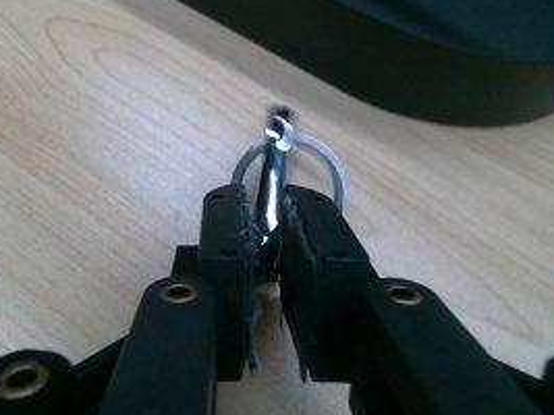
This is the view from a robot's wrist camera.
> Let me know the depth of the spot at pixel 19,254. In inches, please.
4.2 in
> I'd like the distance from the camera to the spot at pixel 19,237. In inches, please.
4.2 in
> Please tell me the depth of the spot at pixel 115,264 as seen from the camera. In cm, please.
11.0 cm
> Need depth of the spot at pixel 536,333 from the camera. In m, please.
0.126 m
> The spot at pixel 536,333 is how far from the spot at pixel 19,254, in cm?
13.4 cm
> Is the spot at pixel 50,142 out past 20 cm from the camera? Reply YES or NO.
NO
